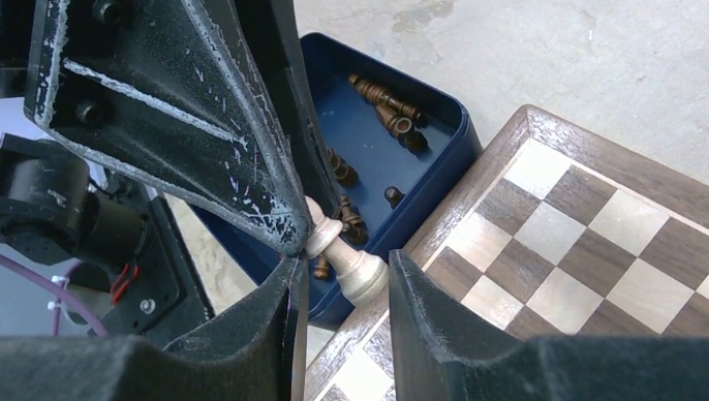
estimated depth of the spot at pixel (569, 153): 11.3 in
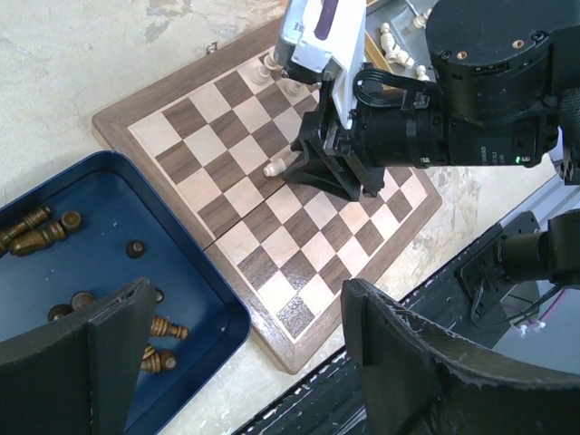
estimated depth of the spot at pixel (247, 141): 14.7 in
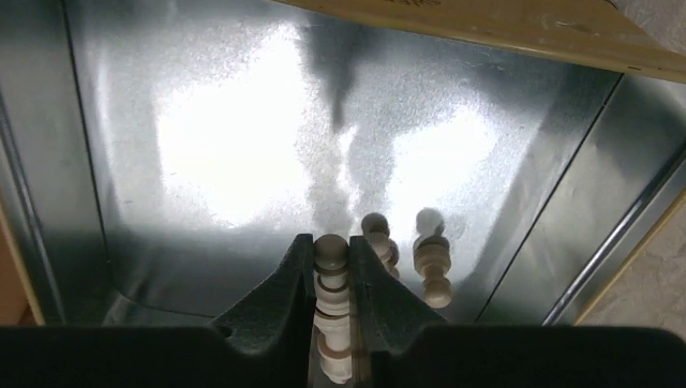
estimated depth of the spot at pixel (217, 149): 7.1 in
